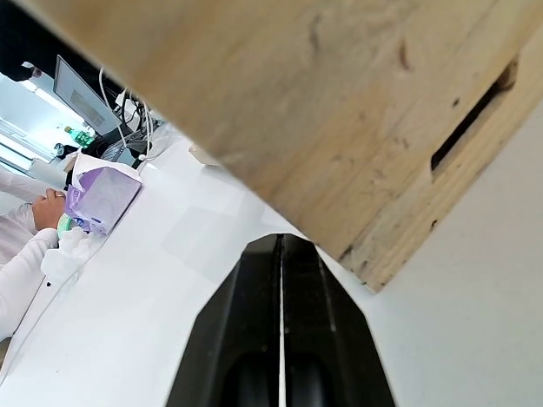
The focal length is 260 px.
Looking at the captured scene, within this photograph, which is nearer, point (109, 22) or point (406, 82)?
point (109, 22)

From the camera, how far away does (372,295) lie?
0.309 ft

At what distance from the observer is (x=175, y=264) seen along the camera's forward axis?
8.25 inches

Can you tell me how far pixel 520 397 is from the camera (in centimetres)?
5.6

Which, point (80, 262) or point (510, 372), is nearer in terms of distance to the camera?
point (510, 372)

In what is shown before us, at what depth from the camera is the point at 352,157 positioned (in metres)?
0.07

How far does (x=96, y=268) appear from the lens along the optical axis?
13.90 inches

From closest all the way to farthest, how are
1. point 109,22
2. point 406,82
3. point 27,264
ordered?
point 109,22, point 406,82, point 27,264

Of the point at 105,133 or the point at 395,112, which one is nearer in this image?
the point at 395,112

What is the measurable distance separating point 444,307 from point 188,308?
0.14 metres

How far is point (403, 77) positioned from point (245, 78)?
38 millimetres

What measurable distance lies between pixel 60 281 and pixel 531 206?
50.4 centimetres

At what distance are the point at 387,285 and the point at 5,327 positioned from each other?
70.3 cm

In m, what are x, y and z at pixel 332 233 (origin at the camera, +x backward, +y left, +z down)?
(-0.072, -0.017, 0.009)

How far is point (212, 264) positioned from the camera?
0.17 m

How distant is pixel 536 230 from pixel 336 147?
63 millimetres

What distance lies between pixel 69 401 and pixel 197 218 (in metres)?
0.18

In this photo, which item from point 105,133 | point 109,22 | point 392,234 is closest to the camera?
point 109,22

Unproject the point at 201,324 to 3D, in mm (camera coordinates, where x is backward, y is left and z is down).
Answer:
(-61, 17, 29)

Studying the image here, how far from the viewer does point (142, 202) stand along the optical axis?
378 millimetres

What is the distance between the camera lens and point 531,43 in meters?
0.08

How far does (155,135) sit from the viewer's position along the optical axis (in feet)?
1.92

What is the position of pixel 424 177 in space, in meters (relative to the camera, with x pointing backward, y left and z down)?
(-0.080, -0.047, -0.008)
